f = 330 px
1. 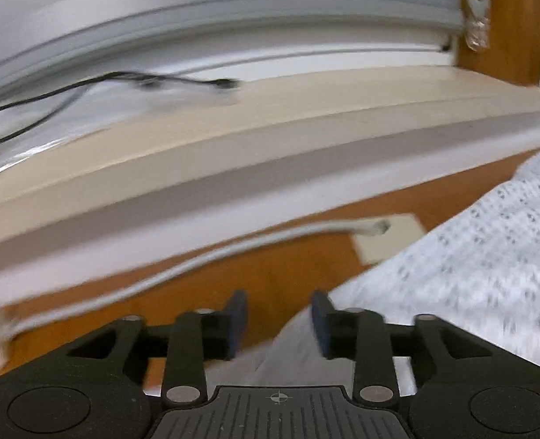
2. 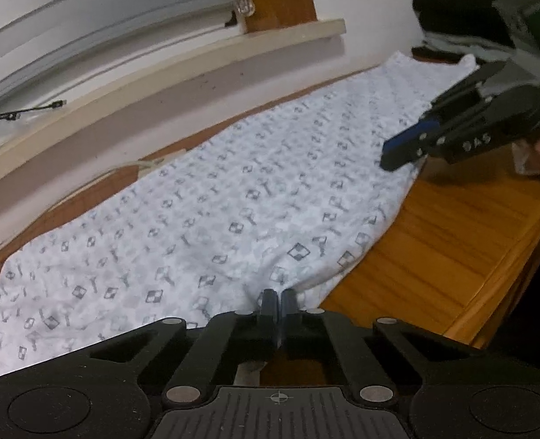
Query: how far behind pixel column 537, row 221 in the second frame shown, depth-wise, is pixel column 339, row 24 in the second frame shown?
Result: 11.4 inches, approximately.
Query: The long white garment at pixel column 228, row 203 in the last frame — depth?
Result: Its depth is about 10.9 inches.
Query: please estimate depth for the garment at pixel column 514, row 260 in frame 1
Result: Estimated at 8.6 inches.
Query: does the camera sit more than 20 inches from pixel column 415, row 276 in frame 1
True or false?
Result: False.
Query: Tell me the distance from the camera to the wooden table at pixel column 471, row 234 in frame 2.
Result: 7.8 inches, roughly.
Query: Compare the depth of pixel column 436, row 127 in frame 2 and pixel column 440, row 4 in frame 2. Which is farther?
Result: Pixel column 440, row 4 in frame 2 is further.
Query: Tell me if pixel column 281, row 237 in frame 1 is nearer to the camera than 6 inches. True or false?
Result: False.
